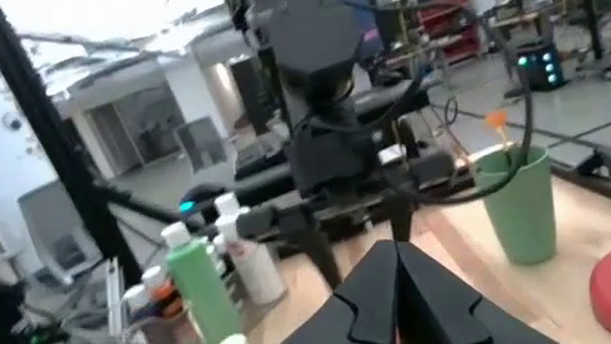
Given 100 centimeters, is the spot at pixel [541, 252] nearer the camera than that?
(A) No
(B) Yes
(B)
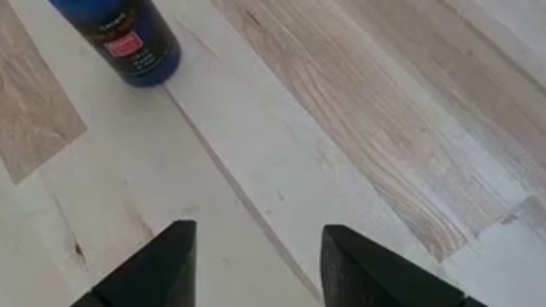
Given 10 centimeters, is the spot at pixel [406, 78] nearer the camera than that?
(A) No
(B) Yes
(A)
